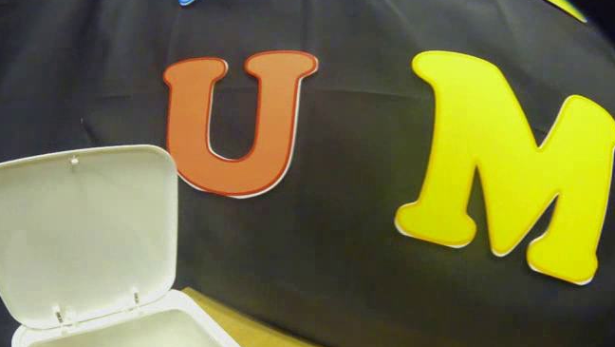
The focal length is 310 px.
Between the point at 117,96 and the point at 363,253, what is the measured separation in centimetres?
72.1

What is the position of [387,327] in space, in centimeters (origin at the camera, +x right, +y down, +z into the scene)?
(16.4, 29.7, 47.4)

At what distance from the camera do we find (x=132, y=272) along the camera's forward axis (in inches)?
10.37

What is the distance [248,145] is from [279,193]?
116 mm

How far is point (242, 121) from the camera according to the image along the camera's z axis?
21.77 inches

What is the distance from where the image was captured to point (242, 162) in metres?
0.558

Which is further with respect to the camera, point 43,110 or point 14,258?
point 43,110

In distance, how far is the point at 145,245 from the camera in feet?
0.892

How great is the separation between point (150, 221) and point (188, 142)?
1.214ft

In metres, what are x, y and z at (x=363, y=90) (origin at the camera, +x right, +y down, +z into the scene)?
(0.092, -0.149, 0.458)

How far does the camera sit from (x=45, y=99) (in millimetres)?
561

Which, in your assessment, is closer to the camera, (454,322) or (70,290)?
(70,290)

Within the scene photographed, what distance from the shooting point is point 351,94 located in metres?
0.466

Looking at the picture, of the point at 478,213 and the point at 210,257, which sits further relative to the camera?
the point at 210,257

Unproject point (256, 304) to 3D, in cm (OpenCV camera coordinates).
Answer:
(-10.3, 32.3, 59.7)

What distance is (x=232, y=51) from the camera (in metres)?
0.546

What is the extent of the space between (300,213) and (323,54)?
31.2 centimetres

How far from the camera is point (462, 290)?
40.9 cm

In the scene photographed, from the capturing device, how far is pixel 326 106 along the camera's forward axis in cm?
48.4

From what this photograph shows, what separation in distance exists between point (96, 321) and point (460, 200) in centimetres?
50.2

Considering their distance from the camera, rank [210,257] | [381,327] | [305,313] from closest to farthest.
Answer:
[381,327] → [305,313] → [210,257]

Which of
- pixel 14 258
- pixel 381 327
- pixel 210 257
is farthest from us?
pixel 210 257

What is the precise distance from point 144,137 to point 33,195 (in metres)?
0.509
